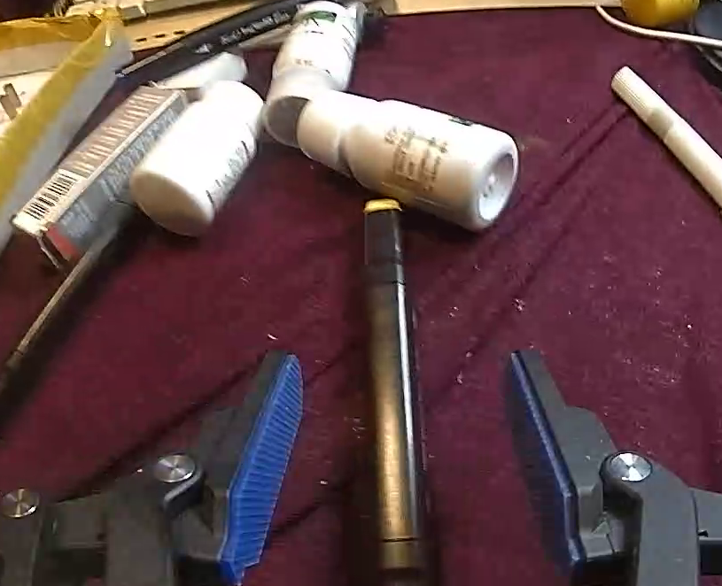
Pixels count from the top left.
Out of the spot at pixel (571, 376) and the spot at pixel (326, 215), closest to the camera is the spot at pixel (571, 376).
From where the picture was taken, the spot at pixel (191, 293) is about 192 mm away.
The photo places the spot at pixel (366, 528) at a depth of 136 mm.
